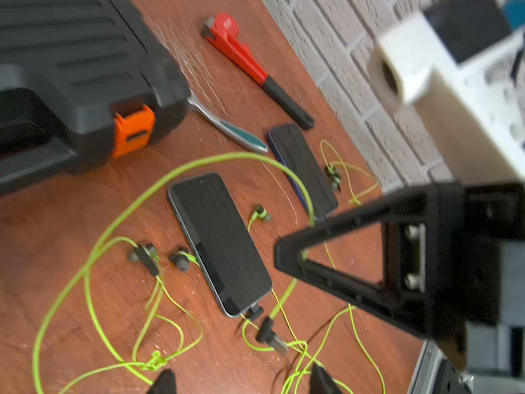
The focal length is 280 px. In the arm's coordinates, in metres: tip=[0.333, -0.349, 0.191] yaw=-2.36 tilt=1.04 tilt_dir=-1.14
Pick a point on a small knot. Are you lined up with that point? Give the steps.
Small knot: at (155, 364)
Spot straight below the gripper: (140, 373)
Offset right in the image ~ 0.011 m
Offset up in the image ~ 0.006 m
Image right, in the arm's axes = (cos(yaw), sin(yaw)) = (cos(-2.36), sin(-2.36)) = (-0.710, -0.704)
Image up, in the arm's axes = (-sin(yaw), cos(yaw)) = (0.704, -0.710)
Move = offset right * image right + offset up * image up = 0.011 * (-0.710, -0.704) + 0.006 * (0.704, -0.710) = (-0.004, -0.012) m
Goal = tip + move = (0.333, -0.349) + (-0.004, -0.012) = (0.329, -0.361) m
Length of the move = sqrt((-0.004)**2 + (-0.012)**2) = 0.013 m
Lined up (within 0.02 m)? 0.013 < 0.02, so yes
